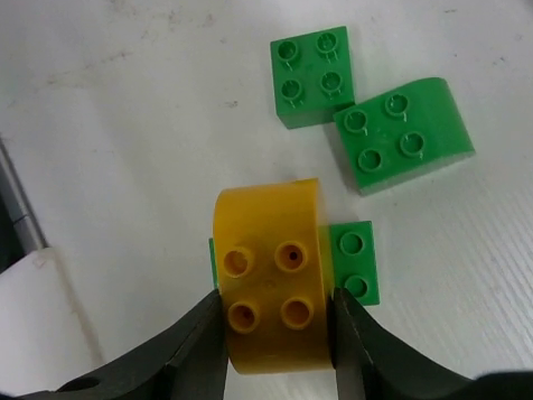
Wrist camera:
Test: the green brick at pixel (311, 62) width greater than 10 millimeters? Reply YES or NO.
YES.
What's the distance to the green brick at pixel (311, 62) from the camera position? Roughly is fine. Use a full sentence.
The camera is separated from the green brick at pixel (311, 62) by 172 millimeters.
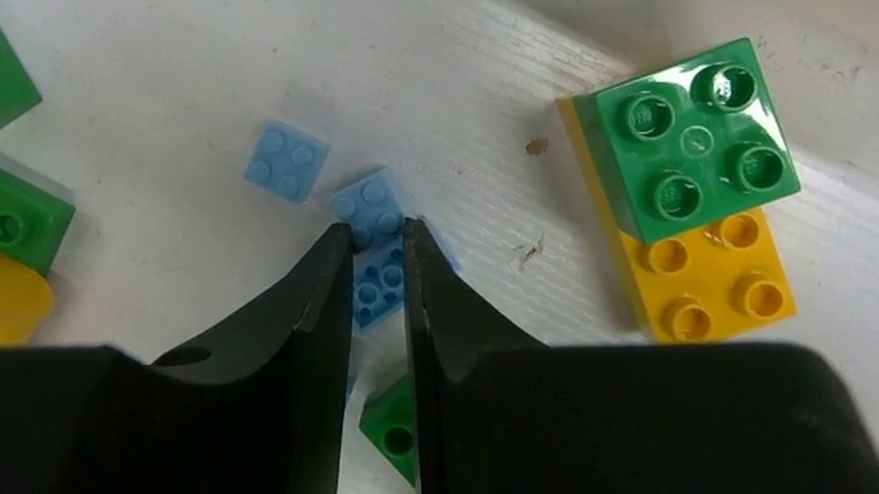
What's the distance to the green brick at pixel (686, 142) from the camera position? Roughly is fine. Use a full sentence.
The camera is separated from the green brick at pixel (686, 142) by 117 millimeters.
